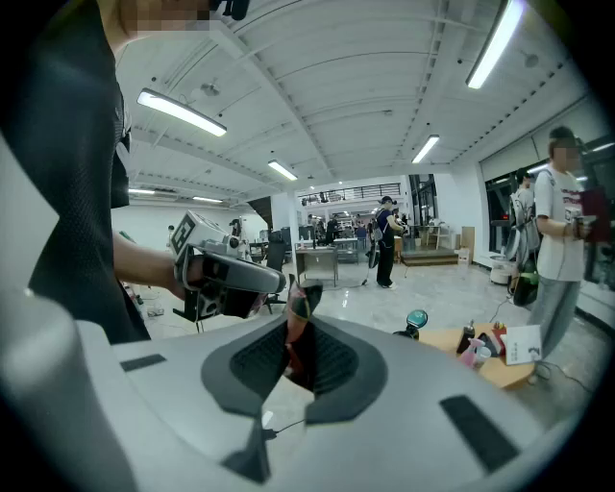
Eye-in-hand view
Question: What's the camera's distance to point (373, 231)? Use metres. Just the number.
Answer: 2.37

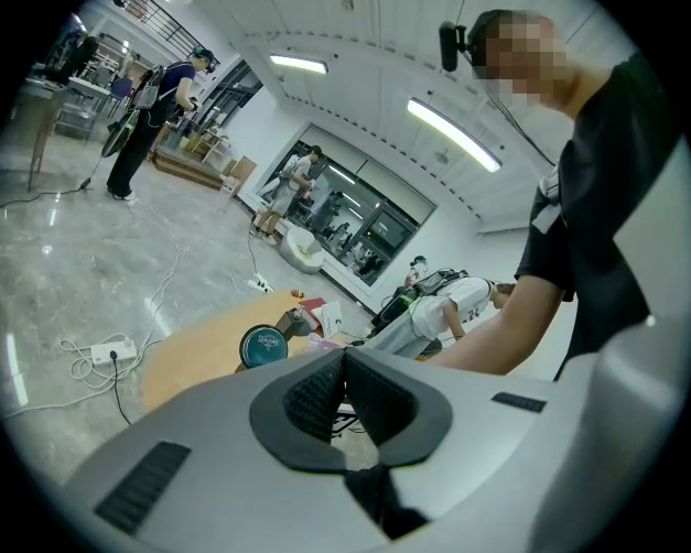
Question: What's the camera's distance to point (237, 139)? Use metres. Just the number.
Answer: 3.09

